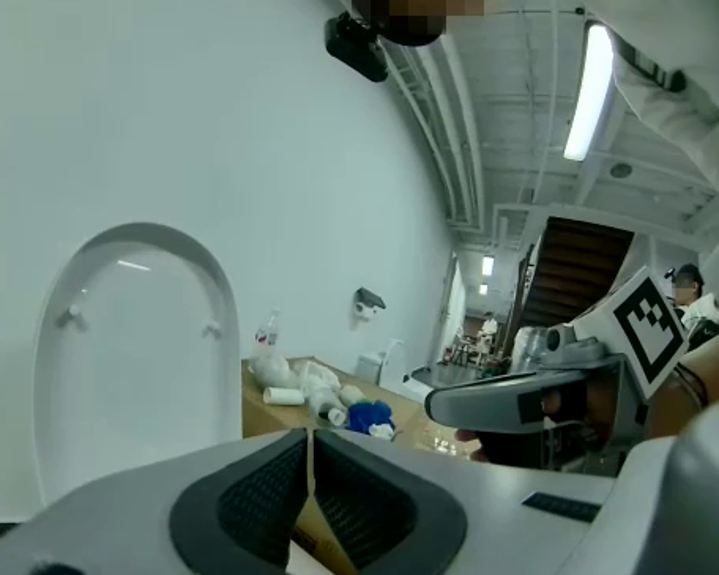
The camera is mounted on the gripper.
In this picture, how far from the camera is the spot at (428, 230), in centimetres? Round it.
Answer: 251 cm.
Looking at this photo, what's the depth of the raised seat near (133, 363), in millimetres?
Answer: 262 mm.
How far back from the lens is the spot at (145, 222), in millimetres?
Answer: 271 mm.
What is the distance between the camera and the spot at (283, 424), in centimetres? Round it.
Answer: 42 cm.
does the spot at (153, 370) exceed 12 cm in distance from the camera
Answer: Yes.
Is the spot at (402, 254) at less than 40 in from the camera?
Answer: No.
